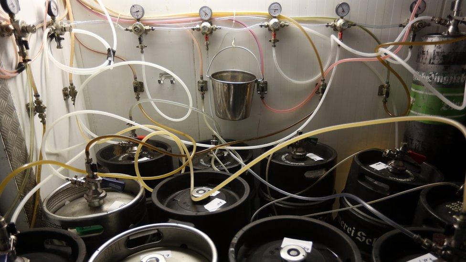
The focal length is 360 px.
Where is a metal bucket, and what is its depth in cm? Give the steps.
Location: (233, 90)
Edges: (232, 119), (233, 46)
Span in pixels = sqrt((233 - 232)**2 + (119 - 46)**2) = 73 px
Real span ~ 33.0 cm
Distance = focal length * real span / span in pixels = 360 * 33.0 / 73 = 162.7 cm
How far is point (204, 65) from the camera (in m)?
1.760
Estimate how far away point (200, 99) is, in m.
1.824
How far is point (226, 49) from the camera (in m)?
1.734
